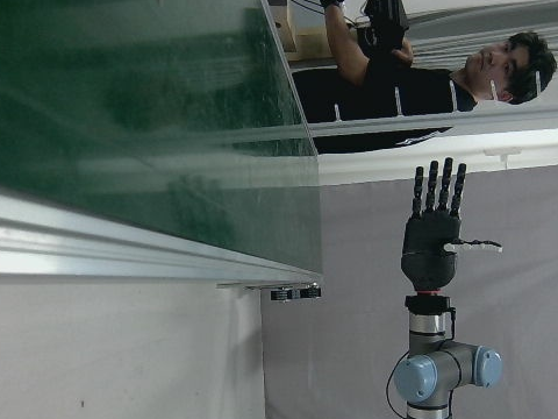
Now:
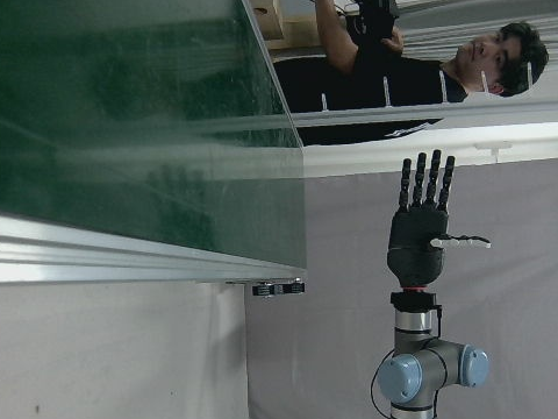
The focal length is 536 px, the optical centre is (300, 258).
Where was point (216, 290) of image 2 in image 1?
[236, 295]
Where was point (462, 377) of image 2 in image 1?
[476, 377]
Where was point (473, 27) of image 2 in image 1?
[481, 36]
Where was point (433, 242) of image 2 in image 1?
[445, 247]
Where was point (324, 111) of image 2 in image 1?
[338, 121]
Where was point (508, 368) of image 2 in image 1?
[520, 370]
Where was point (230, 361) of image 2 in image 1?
[248, 364]
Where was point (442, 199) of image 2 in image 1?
[454, 205]
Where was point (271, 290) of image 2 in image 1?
[289, 294]
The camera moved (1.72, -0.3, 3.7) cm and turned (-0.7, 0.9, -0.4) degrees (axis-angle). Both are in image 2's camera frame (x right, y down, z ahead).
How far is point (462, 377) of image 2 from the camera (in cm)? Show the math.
Match in image 1: (476, 377)
Lens distortion: small
Corrected for the turn = (476, 377) rotated by (0.7, -0.9, 0.4) degrees = (465, 371)
Parallax in y = 371 - 377 = -6 px, too small to triangulate
Depth by eye ≈ 98.8 cm
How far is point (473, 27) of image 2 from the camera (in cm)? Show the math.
Match in image 1: (481, 36)
Lens distortion: small
Corrected for the turn = (481, 36) rotated by (0.7, -0.9, 0.4) degrees = (474, 31)
Parallax in y = 31 - 27 = 4 px, too small to triangulate
Depth by eye ≈ 239.3 cm
